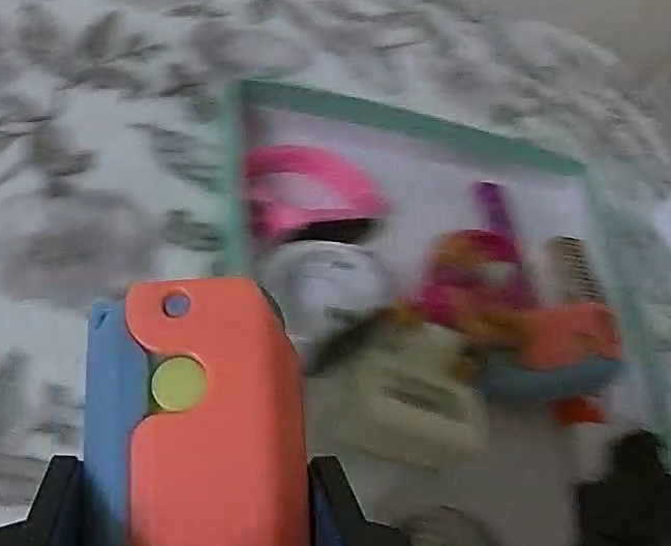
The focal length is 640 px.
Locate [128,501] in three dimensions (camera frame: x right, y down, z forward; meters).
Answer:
(-0.034, 0.038, 0.098)

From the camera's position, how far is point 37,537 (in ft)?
0.265

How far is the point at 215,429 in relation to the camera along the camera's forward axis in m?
0.104

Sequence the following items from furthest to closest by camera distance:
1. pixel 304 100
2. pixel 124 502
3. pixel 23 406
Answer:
pixel 304 100
pixel 23 406
pixel 124 502

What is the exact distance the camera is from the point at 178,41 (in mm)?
324

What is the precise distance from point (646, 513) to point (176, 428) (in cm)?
14.7

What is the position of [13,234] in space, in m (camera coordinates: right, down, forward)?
(-0.128, -0.017, 0.231)

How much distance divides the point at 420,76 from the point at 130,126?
20.1 centimetres

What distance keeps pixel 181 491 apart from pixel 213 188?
20.2 centimetres

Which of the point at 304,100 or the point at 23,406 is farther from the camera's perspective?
the point at 304,100

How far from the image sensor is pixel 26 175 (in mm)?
247

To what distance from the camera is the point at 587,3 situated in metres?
0.546

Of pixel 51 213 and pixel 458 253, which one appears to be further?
pixel 458 253

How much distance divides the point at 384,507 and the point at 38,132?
0.220 meters

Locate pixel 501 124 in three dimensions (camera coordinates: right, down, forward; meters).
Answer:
(0.115, -0.099, 0.412)

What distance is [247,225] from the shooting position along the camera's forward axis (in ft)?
0.901

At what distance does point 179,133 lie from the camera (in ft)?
0.959

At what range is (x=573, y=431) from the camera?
289 mm

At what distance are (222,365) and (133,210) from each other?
0.556ft

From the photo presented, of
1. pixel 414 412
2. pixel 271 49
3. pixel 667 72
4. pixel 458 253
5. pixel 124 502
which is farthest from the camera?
pixel 667 72

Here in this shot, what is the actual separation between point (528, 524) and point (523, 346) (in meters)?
0.079

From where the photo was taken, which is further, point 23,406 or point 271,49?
point 271,49

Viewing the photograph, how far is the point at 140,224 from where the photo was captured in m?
0.259
